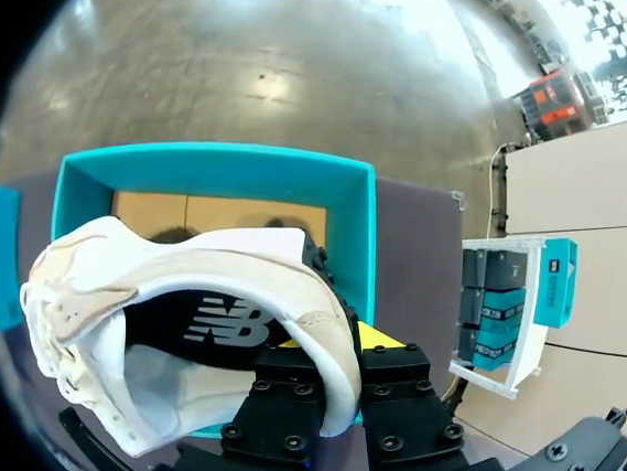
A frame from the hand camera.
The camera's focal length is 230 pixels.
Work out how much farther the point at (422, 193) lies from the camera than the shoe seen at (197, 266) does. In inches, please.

Around 13.3 inches deeper.

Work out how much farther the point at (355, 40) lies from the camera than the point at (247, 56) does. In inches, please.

Around 9.0 inches deeper.

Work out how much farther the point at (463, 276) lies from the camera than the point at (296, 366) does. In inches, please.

Around 41.1 inches deeper.

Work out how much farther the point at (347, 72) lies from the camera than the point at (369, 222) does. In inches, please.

Around 42.0 inches deeper.

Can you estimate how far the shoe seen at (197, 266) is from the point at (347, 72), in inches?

Somewhere around 65.7 inches.

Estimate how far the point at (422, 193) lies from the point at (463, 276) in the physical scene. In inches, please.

Just about 39.4 inches.

